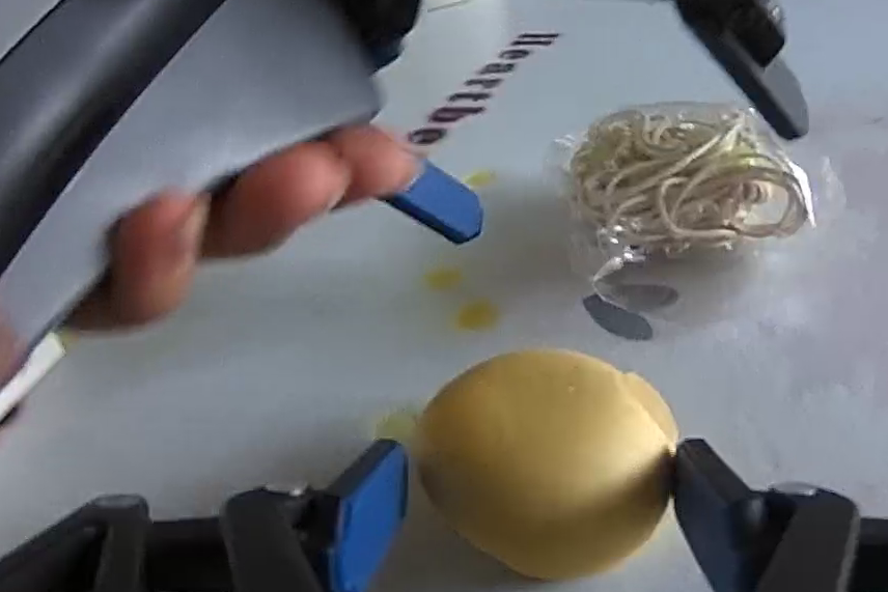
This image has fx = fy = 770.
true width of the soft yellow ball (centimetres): 5
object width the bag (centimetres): 7
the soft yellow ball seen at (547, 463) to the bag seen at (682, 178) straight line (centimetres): 12
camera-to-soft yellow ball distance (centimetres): 15
